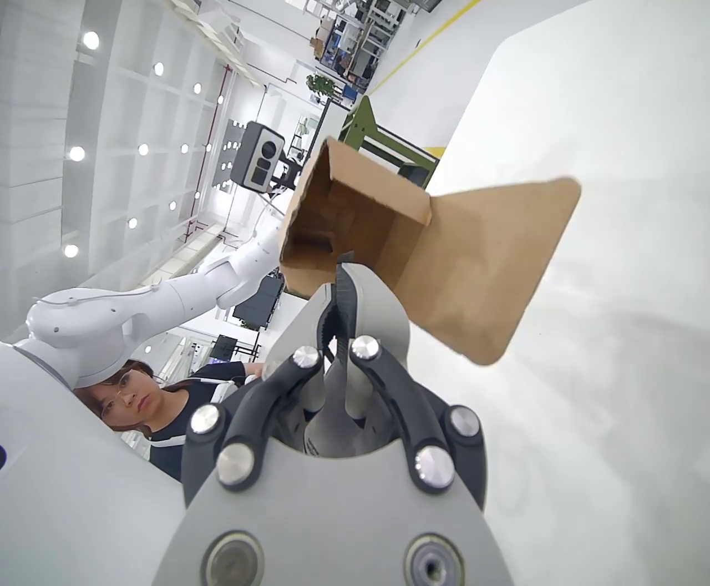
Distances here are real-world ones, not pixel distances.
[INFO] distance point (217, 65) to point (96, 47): 2.8 m
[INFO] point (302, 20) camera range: 4.4 m
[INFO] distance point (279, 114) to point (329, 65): 1.5 m
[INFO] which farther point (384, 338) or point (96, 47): Point (96, 47)
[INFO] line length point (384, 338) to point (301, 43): 6.4 m
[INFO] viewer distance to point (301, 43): 4.6 m
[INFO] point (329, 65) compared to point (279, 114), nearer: Point (329, 65)
